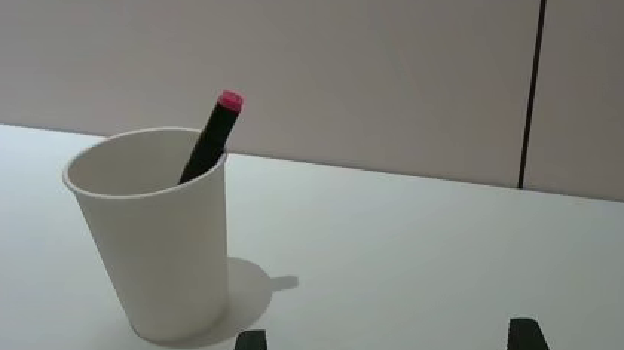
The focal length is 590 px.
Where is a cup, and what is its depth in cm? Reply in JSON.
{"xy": [170, 252], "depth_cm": 31.4}
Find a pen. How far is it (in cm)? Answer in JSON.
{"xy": [210, 141], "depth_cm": 32.5}
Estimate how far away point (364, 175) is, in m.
0.528
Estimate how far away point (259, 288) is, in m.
0.395
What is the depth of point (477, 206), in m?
0.480
